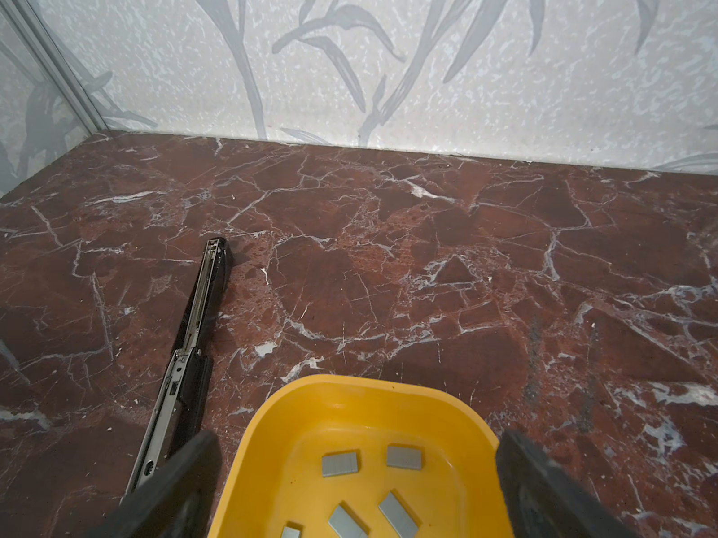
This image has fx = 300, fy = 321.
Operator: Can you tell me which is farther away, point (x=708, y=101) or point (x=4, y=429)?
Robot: point (x=708, y=101)
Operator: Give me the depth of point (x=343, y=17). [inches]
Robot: 17.5in
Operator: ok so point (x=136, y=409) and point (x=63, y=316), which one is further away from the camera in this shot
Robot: point (x=63, y=316)
